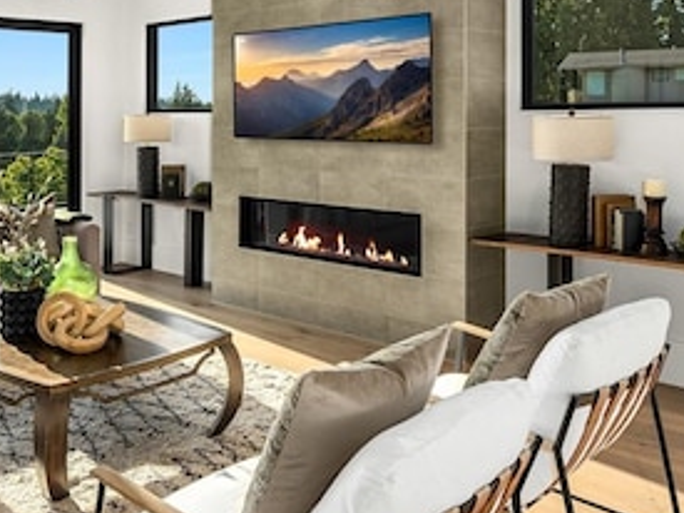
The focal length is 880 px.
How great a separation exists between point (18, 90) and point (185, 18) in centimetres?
151

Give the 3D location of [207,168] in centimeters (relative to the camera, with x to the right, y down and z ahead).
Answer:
(-112, -73, 715)

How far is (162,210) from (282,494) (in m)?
5.95

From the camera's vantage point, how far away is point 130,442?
3.78m

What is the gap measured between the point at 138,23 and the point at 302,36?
2.44 meters

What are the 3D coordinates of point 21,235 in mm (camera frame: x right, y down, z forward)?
(-1518, -100, 4027)

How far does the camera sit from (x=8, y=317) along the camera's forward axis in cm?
372

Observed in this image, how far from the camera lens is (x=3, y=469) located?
3.44m

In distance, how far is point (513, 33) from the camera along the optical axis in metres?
5.23

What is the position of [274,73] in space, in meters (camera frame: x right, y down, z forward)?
(-0.47, -1.25, 5.91)

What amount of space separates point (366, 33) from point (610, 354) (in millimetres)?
3433

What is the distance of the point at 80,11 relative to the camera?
7243mm

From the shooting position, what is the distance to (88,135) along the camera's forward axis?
7479 mm

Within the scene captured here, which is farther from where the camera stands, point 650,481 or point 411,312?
point 411,312

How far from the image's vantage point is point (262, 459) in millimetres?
1934

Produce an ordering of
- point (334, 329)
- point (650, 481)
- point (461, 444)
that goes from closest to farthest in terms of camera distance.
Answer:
point (461, 444) → point (650, 481) → point (334, 329)

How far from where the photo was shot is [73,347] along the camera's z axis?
3560 millimetres

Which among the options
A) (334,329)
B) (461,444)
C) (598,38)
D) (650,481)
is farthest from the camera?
(334,329)

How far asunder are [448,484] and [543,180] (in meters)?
3.65

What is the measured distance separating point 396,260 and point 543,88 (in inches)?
53.2

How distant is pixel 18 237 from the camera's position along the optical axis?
4.02 m

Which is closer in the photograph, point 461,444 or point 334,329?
point 461,444
